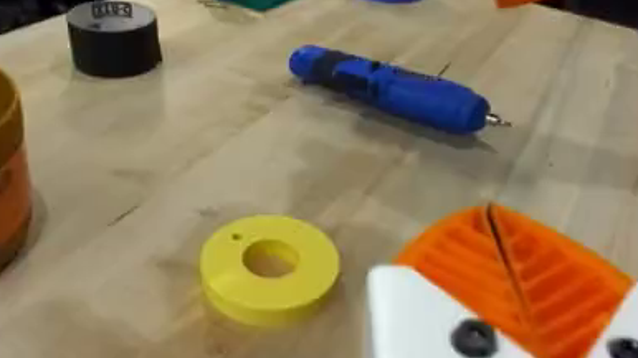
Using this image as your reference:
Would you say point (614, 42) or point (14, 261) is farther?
point (614, 42)

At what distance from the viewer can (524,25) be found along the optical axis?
84.6 centimetres

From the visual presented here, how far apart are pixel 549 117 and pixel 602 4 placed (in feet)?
4.938

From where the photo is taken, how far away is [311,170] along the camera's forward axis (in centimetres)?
50.4

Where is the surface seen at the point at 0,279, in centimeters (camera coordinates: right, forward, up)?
(-19.6, 37.7, -6.2)

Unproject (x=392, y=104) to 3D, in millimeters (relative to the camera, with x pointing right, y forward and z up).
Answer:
(71, 577, 71)

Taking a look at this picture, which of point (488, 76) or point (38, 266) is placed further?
point (488, 76)

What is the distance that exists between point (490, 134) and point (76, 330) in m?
0.405

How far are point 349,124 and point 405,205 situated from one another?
0.418 ft

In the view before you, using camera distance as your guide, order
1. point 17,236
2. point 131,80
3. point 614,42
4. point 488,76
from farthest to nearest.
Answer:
point 614,42 > point 488,76 > point 131,80 > point 17,236

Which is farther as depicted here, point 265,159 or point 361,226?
point 265,159

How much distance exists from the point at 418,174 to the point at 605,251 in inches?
6.24

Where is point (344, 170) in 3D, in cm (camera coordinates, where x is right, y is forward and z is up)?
(2.2, 50.8, 0.7)

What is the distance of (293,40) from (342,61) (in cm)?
14.7

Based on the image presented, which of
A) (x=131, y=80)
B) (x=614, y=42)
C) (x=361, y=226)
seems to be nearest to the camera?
(x=361, y=226)

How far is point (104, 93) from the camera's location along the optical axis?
22.89 inches

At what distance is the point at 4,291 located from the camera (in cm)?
37.0

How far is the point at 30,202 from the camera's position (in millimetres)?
399

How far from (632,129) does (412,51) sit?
262 mm

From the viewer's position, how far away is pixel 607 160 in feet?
1.834

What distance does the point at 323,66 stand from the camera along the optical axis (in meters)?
0.609

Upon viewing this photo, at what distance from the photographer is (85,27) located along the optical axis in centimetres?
58.6

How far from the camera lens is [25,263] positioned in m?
0.389
